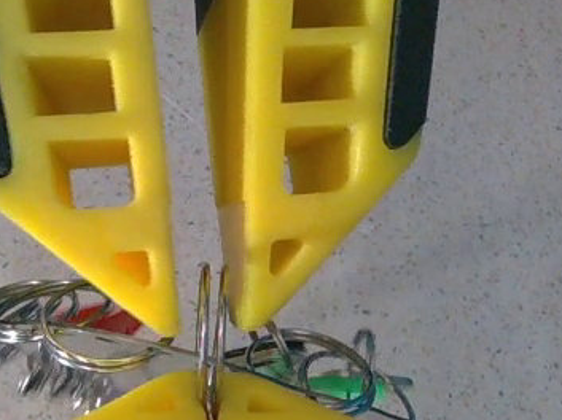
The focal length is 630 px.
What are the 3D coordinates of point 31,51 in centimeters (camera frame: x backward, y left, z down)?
(-7.4, 3.1, -2.0)

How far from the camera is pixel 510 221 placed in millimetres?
454

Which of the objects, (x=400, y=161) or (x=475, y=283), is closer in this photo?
(x=400, y=161)

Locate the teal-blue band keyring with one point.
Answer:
[335, 387]

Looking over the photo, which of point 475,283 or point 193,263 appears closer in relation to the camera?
point 193,263

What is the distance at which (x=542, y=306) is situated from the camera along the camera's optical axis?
1.414ft

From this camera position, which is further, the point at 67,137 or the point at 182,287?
the point at 182,287

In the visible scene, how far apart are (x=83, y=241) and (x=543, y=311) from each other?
40.3 centimetres

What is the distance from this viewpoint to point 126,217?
0.08 m

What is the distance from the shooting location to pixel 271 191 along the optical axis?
8.8 cm

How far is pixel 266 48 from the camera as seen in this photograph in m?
0.08

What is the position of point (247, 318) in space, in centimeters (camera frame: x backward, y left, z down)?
(-9.6, 0.5, 1.6)

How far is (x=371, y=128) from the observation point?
9.0 centimetres

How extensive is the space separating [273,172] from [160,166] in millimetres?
16

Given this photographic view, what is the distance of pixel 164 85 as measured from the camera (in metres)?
0.43

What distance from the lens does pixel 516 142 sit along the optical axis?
0.49 meters

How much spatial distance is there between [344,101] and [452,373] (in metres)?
0.34

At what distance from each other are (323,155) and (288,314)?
291mm
